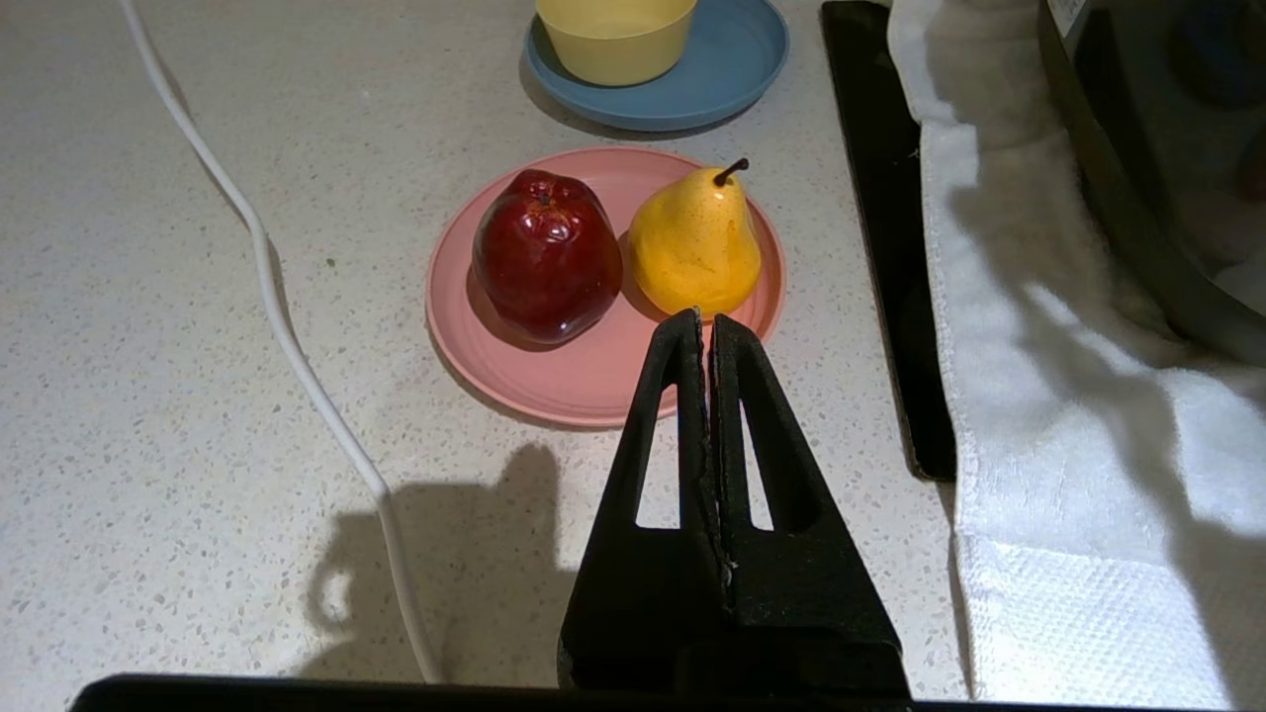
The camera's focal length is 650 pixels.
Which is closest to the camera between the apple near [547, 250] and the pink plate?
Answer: The apple is closer.
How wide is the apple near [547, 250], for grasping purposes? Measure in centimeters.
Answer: Around 7.0 cm, I'd say.
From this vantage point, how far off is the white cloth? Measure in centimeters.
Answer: 33.0 cm.
